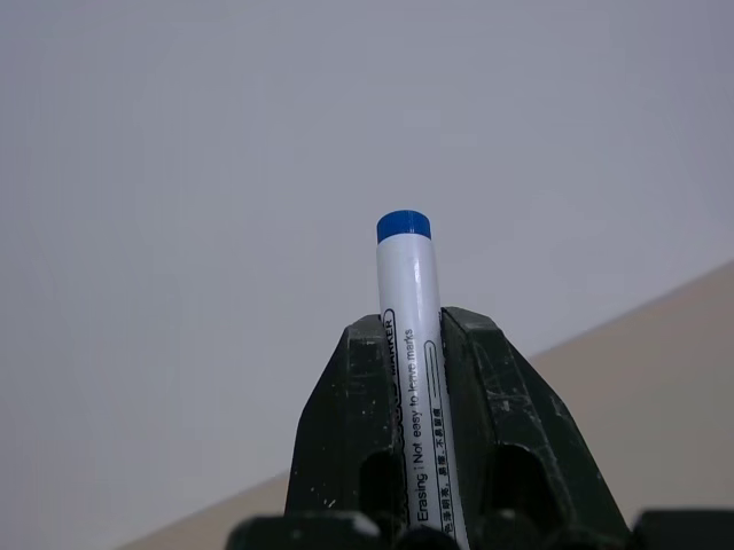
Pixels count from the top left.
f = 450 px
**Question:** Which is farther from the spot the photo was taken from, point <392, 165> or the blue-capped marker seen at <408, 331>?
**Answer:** Ranking point <392, 165> and the blue-capped marker seen at <408, 331> by depth, the farther comes out as point <392, 165>.

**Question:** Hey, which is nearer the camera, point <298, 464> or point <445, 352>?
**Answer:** Point <298, 464> and point <445, 352> differ in depth, and the closer of them is point <298, 464>.

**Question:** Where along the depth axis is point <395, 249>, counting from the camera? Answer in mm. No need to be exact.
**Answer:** The depth of point <395, 249> is 106 millimeters.

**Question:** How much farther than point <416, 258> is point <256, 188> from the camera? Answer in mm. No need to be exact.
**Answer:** The range offset of point <256, 188> beyond point <416, 258> is 382 millimeters.

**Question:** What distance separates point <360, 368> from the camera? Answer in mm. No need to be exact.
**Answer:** Point <360, 368> sits 73 millimeters from the camera.

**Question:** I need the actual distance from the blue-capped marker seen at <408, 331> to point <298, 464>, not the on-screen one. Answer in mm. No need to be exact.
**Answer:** The 3D distance between the blue-capped marker seen at <408, 331> and point <298, 464> comes to 38 millimeters.

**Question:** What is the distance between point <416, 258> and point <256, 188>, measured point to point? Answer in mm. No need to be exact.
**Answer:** Measured in 3D, the distance from point <416, 258> to point <256, 188> is 413 millimeters.

